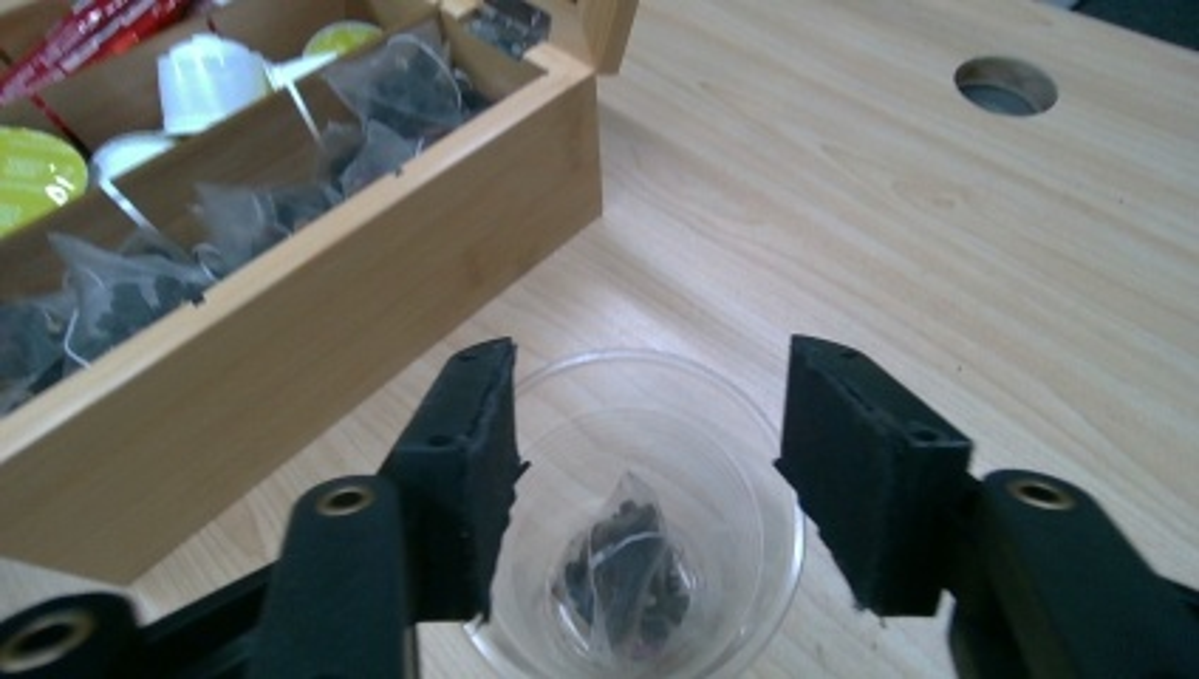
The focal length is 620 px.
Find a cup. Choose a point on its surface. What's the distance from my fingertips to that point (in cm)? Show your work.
Where the fingertips would meet: pixel (647, 375), depth ~ 11.2 cm
Cup: pixel (213, 80), depth ~ 23.5 cm
Ahead = object depth - fingertip depth = 23.5 - 11.2 = 12.3 cm
Right of the fingertips ~ -15.7 cm
Down from the fingertips ~ -10.6 cm
Total distance = sqrt(ahead**2 + right**2 + down**2) = sqrt(12.3**2 + (-15.7)**2 + (-10.6)**2) = 22.6 cm
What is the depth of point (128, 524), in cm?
19.0
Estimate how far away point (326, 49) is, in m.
0.265
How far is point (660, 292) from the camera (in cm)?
25.8
